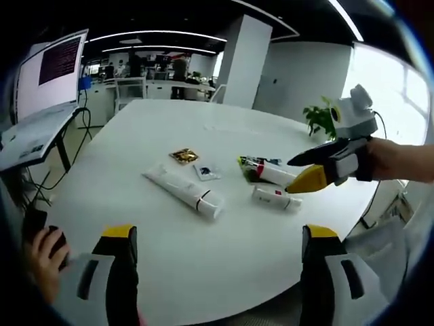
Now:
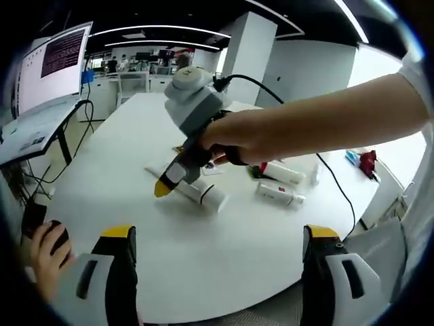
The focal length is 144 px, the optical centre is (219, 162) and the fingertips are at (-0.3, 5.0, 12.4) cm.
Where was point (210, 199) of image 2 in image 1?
[206, 204]
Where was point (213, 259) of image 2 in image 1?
[211, 262]
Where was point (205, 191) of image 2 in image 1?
[201, 196]
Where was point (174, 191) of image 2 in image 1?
[171, 198]
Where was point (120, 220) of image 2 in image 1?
[120, 224]
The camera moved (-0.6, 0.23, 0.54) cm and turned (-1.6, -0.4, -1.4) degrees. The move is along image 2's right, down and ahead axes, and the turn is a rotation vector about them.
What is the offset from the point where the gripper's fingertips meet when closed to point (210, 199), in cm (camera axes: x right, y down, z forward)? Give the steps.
Match in image 1: (206, 204)
Lens distortion: small
Without the rotation = (206, 204) rotated by (1.6, 0.4, 1.4) degrees = (206, 199)
Parallax in x = 206 - 210 = -4 px, too small to triangulate
Estimated depth: about 23.3 cm
Right of the camera = (x - centre x) * depth / focal length = (210 - 219) * 23.3 / 144 = -1.5 cm
Down from the camera = (y - centre y) * depth / focal length = (199 - 162) * 23.3 / 144 = 6.0 cm
Offset = (right, down, depth) - fingertips = (-1.5, 6.0, 23.3) - (-0.3, 5.0, 12.4) = (-1.2, 1.0, 10.9) cm
Between the fingers? no
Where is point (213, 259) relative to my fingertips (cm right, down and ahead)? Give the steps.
Match in image 1: (211, 262)
Lens distortion: too large to triangulate
Estimated depth: about 17.3 cm
Right of the camera: about -0.9 cm
Down from the camera: about 13.8 cm
Offset = (right, down, depth) - fingertips = (-0.9, 13.8, 17.3) - (-0.3, 5.0, 12.4) = (-0.6, 8.8, 4.9) cm
Between the fingers? no
